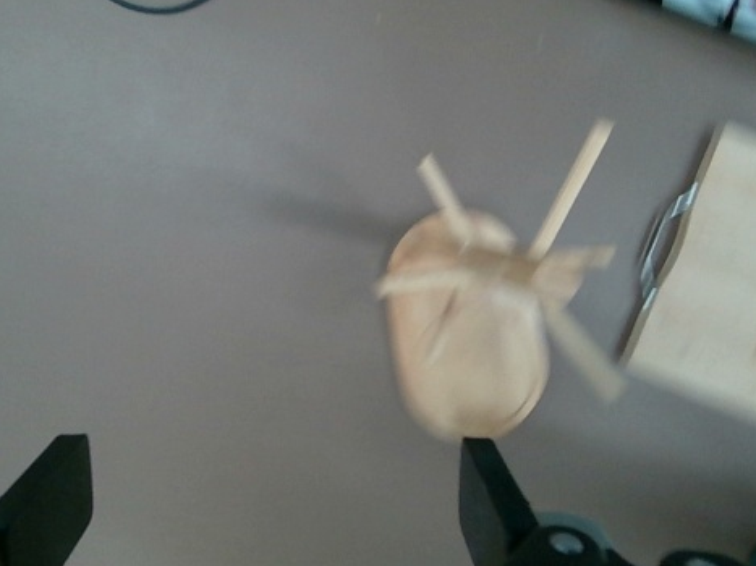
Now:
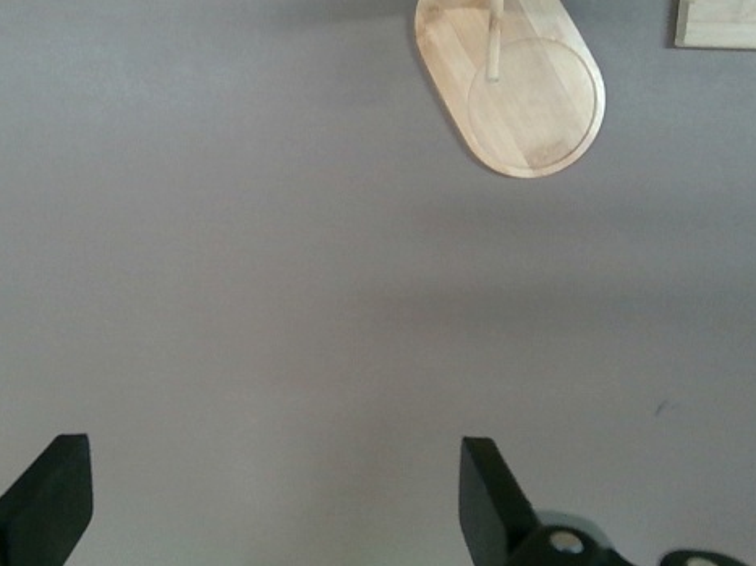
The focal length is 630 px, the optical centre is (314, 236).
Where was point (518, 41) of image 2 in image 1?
[481, 307]
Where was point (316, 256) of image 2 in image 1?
[228, 435]
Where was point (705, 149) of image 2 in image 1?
[624, 462]
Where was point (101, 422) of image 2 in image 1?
out of view
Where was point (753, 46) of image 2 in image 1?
[691, 385]
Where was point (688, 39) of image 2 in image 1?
[635, 359]
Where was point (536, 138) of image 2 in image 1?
[470, 399]
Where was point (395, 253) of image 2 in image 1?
[304, 459]
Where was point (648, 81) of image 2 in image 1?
[589, 381]
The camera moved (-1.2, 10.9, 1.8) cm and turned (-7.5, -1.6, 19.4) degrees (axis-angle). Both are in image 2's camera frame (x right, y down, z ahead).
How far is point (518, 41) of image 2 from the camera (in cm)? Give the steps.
Match in image 1: (481, 307)
Lens distortion: small
Corrected for the turn = (481, 307) rotated by (7.5, 1.6, -19.4) degrees = (500, 163)
Shift in y = 163 − 41 = 122 px
Pixels from centre = 163 − 236 = -73 px
Depth = (focal length × move down − pixels from centre × move ahead) / shift = (630 × 10.9 − (-73) × 1.8) / 122 = (6867 − (-131.4)) / 122 = 6998.4 / 122 = 57.4 cm
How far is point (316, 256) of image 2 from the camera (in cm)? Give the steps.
Match in image 1: (228, 435)
Lens distortion: small
Corrected for the turn = (228, 435) rotated by (7.5, 1.6, -19.4) degrees = (303, 362)
Shift in y = 362 − 256 = 106 px
Pixels from centre = 362 − 236 = 126 px
Depth = (focal length × move down − pixels from centre × move ahead) / shift = (630 × 10.9 − 126 × 1.8) / 106 = (6867 − 226.8) / 106 = 6640.2 / 106 = 62.6 cm
